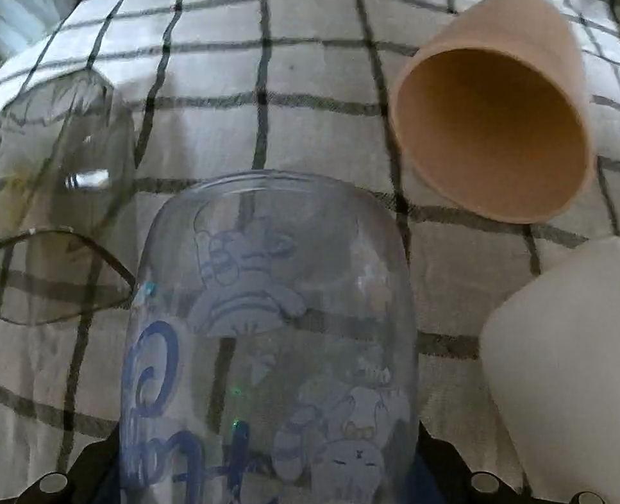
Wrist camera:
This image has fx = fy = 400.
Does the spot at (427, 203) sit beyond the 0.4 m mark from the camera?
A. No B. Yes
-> A.
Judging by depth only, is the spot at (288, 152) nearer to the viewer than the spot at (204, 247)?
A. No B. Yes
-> A.
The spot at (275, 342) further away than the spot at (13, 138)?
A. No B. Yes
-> A.
